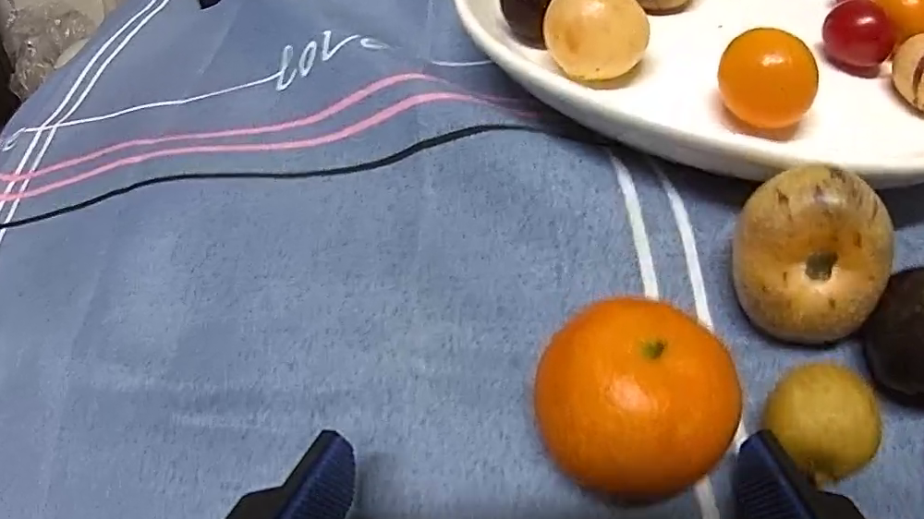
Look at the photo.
<question>Hey, in this wrist-cam shot, is the orange at (638, 404) down or up from the white plate at (869, 140)?</question>
<answer>down</answer>
<question>width of the orange at (638, 404) less than 20 mm? True or false?</question>
<answer>false</answer>
<question>From the camera's point of view, does the orange at (638, 404) need to move closer or farther to get to the white plate at (869, 140)?</question>
<answer>farther</answer>
<question>Can you tell me if the orange at (638, 404) is right or left of the white plate at (869, 140) in this shot?</question>
<answer>left</answer>
